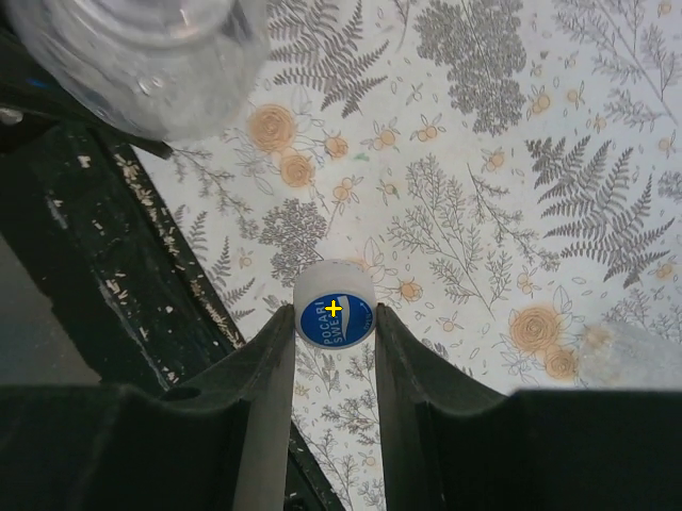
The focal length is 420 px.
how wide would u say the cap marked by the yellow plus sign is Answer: about 1.1 inches
